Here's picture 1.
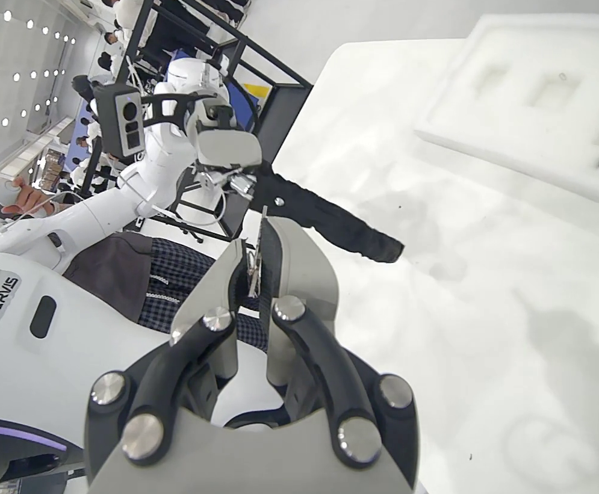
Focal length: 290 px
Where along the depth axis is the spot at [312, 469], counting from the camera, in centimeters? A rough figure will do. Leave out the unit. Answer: 6
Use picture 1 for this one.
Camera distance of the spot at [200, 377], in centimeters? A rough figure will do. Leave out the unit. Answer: 8
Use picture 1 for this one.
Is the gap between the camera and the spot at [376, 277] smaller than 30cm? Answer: No
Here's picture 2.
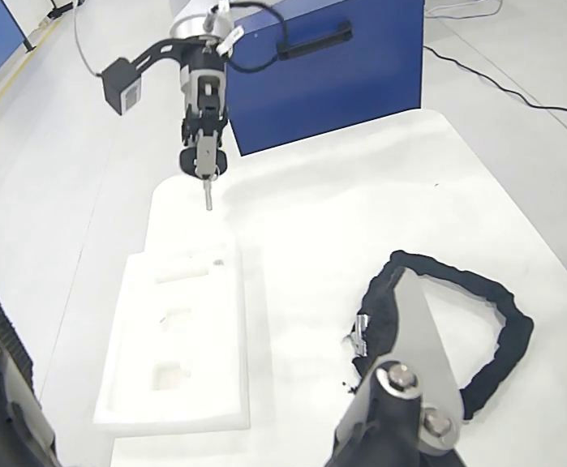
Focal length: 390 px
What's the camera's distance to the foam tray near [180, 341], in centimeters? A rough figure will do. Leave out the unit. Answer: 52
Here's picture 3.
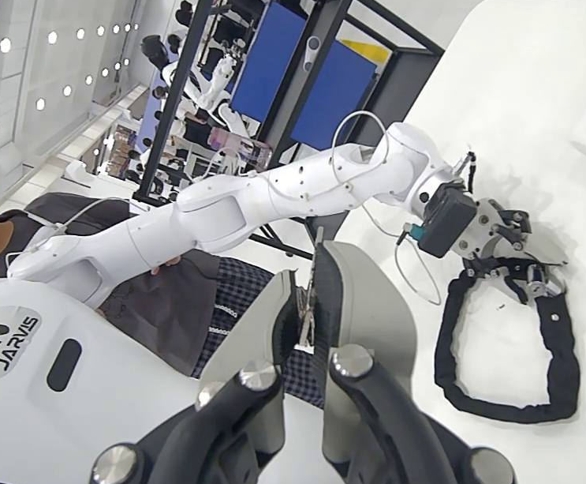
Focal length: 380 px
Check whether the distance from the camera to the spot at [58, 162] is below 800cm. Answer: Yes
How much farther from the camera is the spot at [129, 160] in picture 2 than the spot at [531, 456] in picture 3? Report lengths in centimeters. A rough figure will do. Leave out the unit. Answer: 175
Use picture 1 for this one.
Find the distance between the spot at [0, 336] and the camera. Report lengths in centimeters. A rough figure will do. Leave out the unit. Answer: 27
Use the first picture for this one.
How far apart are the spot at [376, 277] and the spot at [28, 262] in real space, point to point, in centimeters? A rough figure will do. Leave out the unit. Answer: 55
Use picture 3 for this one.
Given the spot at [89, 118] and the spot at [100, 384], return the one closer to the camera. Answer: spot at [100, 384]
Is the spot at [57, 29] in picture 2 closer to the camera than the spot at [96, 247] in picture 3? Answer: No
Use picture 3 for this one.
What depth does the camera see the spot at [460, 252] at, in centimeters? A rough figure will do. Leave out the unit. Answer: 47
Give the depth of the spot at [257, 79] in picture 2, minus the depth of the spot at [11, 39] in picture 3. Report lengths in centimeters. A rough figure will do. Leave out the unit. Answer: -439
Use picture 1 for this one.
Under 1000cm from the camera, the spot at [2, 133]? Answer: Yes
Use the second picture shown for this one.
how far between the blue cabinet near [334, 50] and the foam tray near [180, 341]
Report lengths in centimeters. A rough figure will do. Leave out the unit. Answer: 62
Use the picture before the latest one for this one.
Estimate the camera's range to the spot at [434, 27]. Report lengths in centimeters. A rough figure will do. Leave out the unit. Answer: 238
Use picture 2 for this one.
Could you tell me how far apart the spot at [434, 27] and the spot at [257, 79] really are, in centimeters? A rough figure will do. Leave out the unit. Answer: 197
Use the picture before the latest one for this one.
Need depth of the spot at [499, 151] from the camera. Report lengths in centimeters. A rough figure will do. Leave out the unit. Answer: 162
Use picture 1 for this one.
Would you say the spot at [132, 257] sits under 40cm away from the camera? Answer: No
